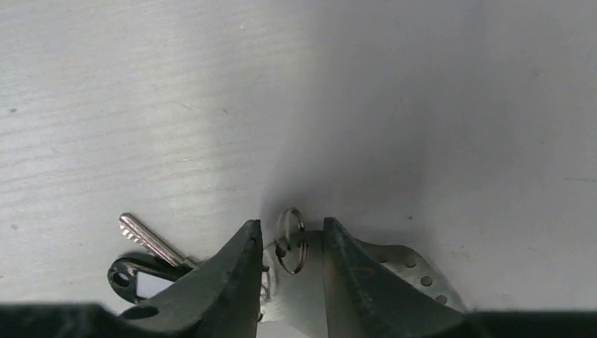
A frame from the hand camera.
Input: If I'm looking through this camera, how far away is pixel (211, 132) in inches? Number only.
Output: 5.9
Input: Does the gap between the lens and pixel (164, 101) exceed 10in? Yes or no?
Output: No
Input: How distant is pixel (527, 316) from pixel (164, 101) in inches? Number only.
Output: 5.3
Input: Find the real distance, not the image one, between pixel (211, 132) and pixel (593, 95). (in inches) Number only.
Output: 4.8
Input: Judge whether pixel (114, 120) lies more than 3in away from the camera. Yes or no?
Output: Yes
